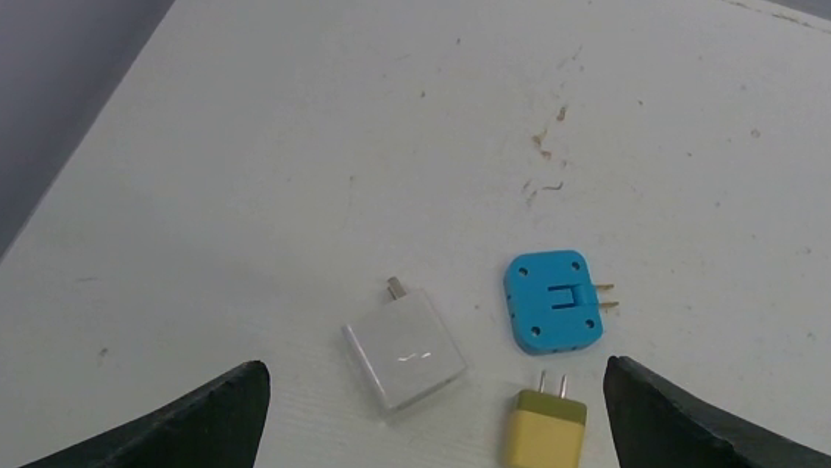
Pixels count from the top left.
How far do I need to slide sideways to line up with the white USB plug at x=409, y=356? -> Left: 2.5 cm
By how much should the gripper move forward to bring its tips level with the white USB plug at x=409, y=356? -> ~10.1 cm
